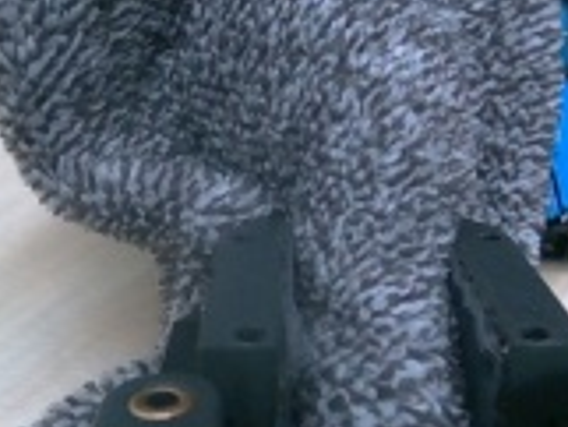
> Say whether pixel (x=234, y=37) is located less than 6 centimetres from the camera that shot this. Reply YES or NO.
NO
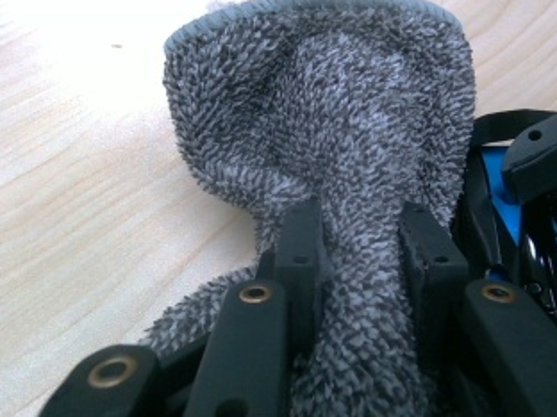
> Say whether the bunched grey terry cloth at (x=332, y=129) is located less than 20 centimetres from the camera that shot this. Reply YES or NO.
YES
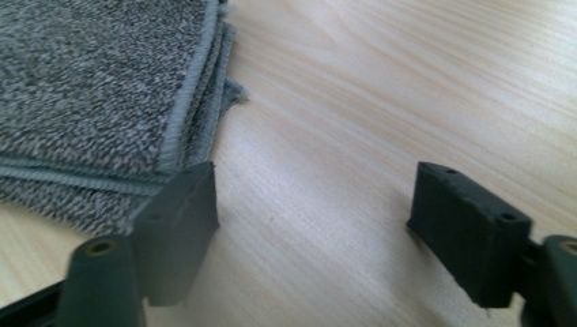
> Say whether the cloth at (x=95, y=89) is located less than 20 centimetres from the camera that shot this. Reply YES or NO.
YES
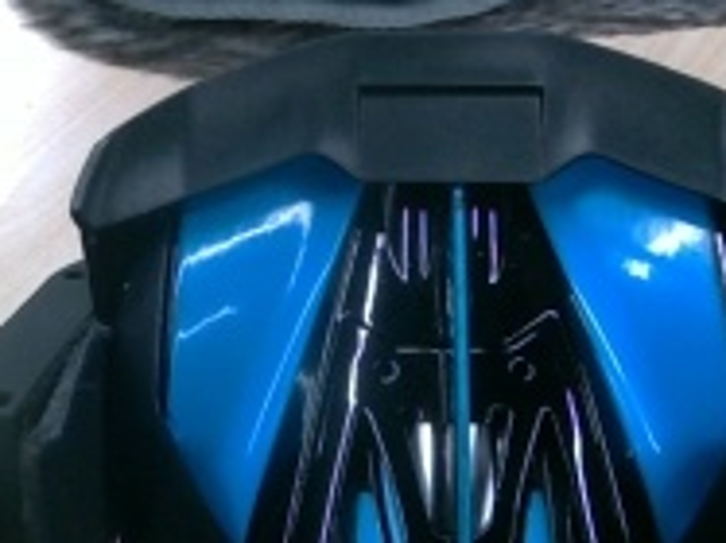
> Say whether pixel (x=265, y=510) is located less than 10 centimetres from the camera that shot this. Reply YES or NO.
YES
